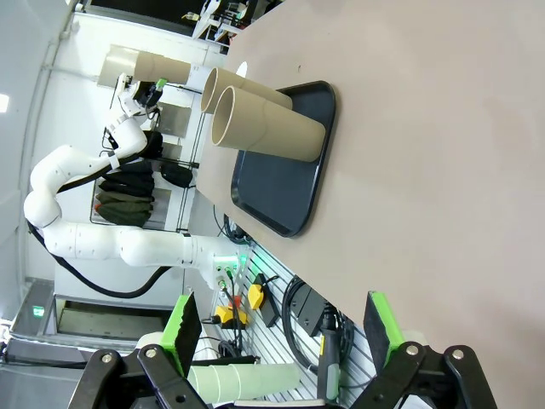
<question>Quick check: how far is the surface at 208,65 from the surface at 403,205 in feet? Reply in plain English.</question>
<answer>roughly 14.4ft</answer>
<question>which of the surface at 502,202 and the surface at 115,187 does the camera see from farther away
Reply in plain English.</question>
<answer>I'd go with the surface at 115,187.</answer>
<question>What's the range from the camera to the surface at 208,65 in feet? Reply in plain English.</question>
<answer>Depth: 13.1ft.</answer>
